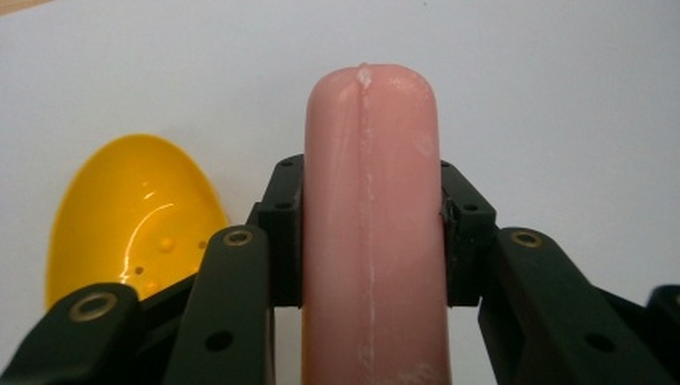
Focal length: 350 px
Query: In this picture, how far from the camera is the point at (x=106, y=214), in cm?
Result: 16.1 centimetres
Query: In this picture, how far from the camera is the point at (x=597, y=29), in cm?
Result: 28.7 centimetres
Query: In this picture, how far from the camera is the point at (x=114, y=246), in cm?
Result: 16.5 centimetres
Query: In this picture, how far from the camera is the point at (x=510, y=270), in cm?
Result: 6.6 centimetres
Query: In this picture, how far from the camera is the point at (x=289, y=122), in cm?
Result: 23.3 centimetres
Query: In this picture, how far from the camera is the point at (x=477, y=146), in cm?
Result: 23.6 centimetres
